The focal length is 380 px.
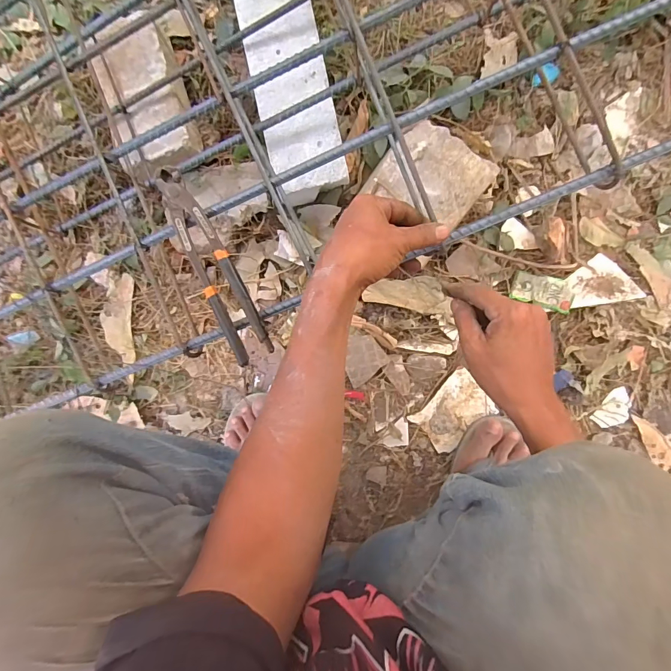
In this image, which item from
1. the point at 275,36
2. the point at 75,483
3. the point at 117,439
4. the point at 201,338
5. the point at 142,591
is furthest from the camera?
the point at 275,36

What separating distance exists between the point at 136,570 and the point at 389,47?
0.661 meters

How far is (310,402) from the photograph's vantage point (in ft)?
0.971

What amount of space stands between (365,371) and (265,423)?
30.6cm

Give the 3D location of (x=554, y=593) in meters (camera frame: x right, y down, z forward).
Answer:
(0.089, 0.105, 0.155)

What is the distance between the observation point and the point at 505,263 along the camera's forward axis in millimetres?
548

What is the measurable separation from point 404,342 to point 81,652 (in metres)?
0.472

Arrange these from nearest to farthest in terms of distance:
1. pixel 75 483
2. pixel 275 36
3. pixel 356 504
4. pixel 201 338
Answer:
1. pixel 75 483
2. pixel 201 338
3. pixel 275 36
4. pixel 356 504

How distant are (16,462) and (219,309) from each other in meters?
0.227

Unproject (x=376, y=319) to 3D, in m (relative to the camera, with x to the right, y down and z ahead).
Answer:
(0.062, -0.024, 0.580)

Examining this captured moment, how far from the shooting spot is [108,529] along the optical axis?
22.9 centimetres

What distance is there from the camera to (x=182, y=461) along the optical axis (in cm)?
31.6

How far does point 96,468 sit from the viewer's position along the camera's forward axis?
0.781 feet

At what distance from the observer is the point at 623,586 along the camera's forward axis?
5.88 inches

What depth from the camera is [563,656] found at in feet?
0.503

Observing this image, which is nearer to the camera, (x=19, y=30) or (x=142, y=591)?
(x=142, y=591)

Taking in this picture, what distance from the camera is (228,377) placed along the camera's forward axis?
605 mm

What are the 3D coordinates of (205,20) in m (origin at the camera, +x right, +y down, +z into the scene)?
(-0.194, -0.470, 0.571)

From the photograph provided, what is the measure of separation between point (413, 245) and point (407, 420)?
310 mm

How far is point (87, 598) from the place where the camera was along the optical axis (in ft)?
0.732

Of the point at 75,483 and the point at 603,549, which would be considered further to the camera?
the point at 75,483

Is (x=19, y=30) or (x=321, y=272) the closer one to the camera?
(x=321, y=272)

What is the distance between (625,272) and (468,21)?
37.6 centimetres
